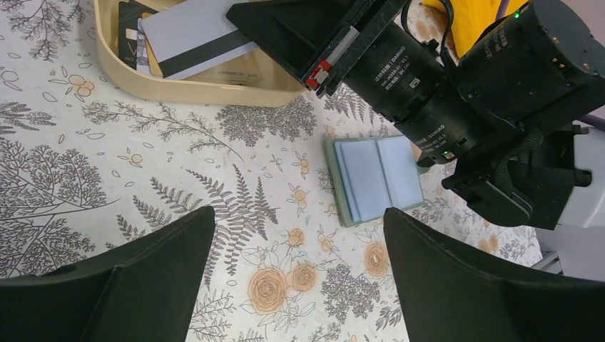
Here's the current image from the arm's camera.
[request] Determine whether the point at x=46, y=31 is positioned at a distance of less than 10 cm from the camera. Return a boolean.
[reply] False
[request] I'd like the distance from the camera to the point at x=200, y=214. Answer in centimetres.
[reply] 13.1 cm.
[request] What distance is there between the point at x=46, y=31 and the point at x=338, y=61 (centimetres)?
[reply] 21.8 cm.
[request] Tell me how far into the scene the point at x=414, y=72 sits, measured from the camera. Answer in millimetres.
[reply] 213 mm.
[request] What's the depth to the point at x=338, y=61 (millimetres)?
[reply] 206 mm.
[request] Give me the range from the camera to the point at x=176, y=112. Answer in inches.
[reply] 10.6 in.
